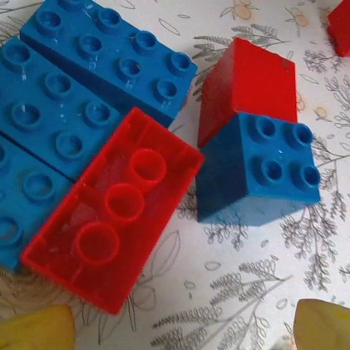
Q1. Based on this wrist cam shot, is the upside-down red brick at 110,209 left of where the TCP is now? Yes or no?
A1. yes

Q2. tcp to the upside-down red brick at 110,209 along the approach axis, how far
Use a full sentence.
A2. Looking down the gripper's axis, the fingertips are behind the upside-down red brick at 110,209 by 1.0 inches.

